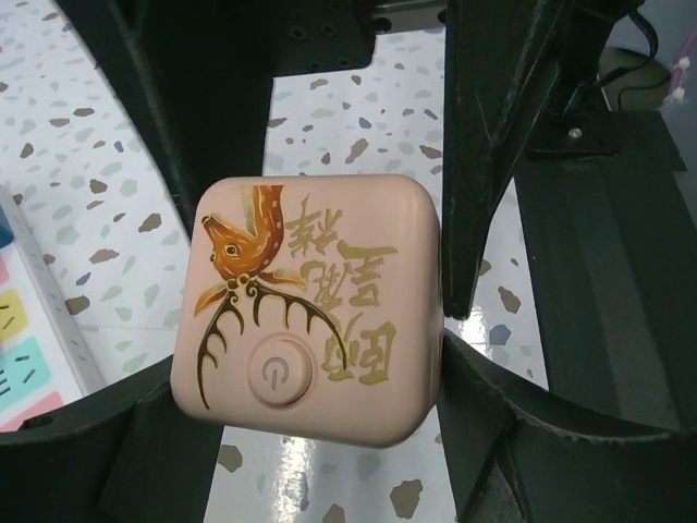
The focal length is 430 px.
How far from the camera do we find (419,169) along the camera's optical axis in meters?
0.334

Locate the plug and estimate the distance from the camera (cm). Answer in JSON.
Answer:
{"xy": [312, 311], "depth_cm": 8.7}

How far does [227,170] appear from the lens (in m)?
0.121

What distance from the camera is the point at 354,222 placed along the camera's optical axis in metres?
0.090

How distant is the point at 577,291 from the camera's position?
0.873 feet

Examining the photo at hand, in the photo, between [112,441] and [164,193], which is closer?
[112,441]

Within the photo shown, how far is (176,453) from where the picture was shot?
94 mm

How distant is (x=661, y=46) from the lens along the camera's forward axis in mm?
389

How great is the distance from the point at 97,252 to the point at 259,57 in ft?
0.798

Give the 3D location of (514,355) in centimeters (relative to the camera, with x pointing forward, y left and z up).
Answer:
(25.2, -9.5, -5.4)

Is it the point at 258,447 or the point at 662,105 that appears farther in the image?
the point at 662,105

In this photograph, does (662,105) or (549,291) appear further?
(662,105)

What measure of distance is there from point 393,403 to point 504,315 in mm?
204

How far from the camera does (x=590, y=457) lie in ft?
0.155

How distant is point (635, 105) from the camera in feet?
1.146

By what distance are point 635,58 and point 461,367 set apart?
1.369 ft

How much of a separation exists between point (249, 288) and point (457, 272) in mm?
47

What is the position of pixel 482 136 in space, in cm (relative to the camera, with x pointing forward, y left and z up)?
(8.2, -2.5, 2.5)
